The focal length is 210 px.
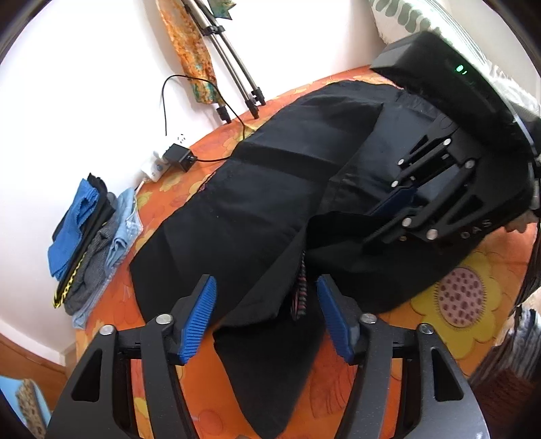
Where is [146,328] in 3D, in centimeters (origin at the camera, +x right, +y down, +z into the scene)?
(-4.7, 4.2, 6.4)

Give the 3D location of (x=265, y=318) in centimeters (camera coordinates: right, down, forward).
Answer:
(-0.1, 7.3, 14.7)

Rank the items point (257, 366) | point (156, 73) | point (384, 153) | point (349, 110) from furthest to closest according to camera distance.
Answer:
point (156, 73)
point (349, 110)
point (384, 153)
point (257, 366)

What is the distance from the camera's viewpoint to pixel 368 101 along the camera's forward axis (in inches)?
10.58

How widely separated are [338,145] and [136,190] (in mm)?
455

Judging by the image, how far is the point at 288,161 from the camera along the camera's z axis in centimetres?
26.6

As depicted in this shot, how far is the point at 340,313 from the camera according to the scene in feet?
0.255

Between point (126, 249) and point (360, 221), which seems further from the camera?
point (126, 249)

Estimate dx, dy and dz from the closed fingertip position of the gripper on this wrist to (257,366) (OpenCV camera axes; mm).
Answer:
(-8, 81, 8)

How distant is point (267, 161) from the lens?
0.285 metres

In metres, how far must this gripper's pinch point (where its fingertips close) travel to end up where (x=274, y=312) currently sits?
0.035

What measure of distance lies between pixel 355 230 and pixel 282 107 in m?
0.391

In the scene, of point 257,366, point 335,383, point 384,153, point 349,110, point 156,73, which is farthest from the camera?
point 156,73

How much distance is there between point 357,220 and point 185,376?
217 millimetres

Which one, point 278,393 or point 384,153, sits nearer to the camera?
point 278,393

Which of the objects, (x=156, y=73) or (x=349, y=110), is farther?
(x=156, y=73)

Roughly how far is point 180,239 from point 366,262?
225mm

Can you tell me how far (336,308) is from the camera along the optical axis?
82 millimetres

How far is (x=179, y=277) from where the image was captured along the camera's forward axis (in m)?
0.226

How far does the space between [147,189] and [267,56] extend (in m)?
0.461

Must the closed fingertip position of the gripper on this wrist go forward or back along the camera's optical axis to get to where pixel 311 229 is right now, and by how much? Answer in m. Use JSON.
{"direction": "forward", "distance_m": 0.037}

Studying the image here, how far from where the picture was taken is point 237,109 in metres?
0.477

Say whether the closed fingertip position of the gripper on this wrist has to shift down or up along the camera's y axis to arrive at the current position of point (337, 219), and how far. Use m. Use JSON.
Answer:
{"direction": "up", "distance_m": 0.038}

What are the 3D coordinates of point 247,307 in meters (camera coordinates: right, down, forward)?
(-0.016, 0.070, 0.161)

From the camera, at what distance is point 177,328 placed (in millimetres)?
69

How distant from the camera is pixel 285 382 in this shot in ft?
0.403

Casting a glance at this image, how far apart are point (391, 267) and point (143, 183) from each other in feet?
1.672
